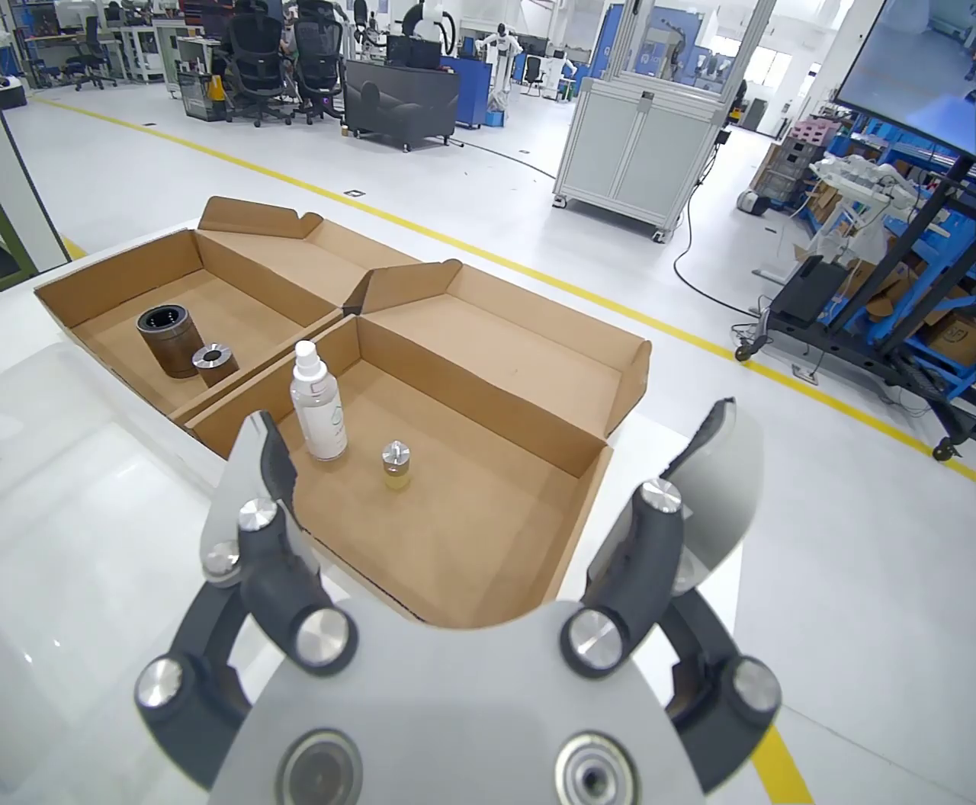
Turn the picture upside down. Is the white spray bottle at (319, 407) now to the right or left of the dark cylindrical bearing?
a) left
b) right
a

If the dark cylindrical bearing were nudged slightly leftward in the image, would it get farther sideways from the white spray bottle at (319, 407)?
a) no
b) yes
b

